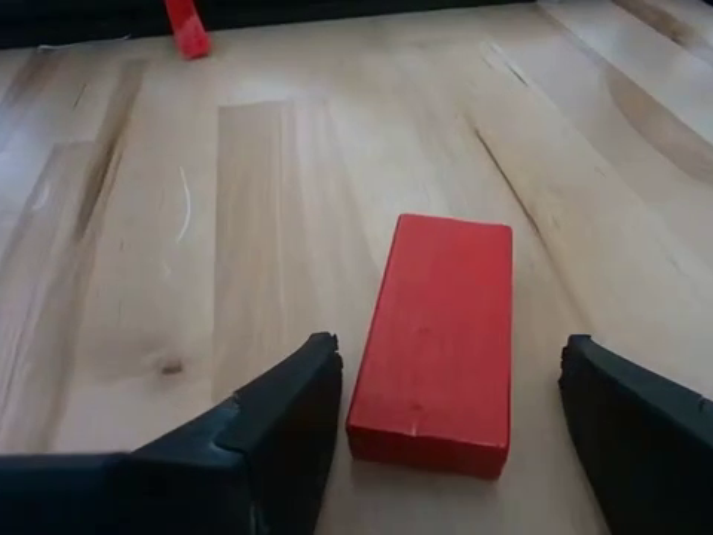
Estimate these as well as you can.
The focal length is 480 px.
What's the camera depth reading for pixel (291, 130) (mm)? Just the number.
188
From the camera, how far is pixel (574, 360) (mm)? Just the number.
92
farther from camera: pixel (493, 378) than pixel (323, 73)? Return a boolean.
false
I'd like the distance from the camera to pixel (401, 482). (in mm) Just the number.
94
What distance separates pixel (669, 100) from the camera (mm)? Just the number.
190
For this image, is pixel (703, 381) less than 70 millimeters away from the camera? Return a boolean.
false
